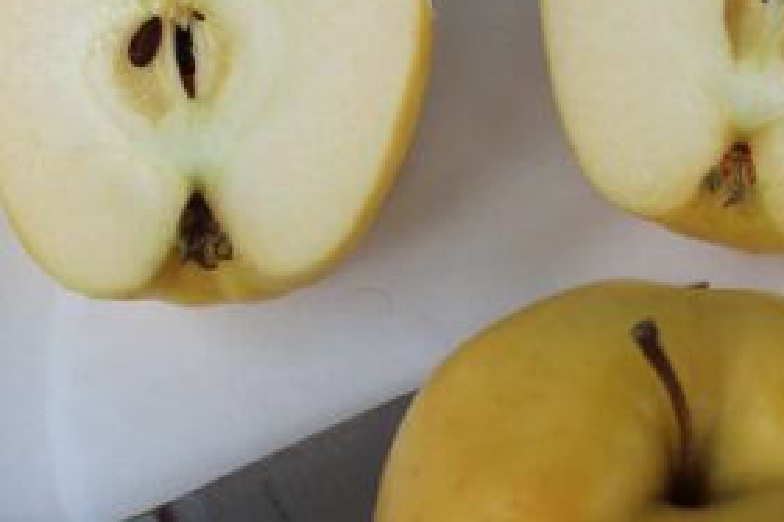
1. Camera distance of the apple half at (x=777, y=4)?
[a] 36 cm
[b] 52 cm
a
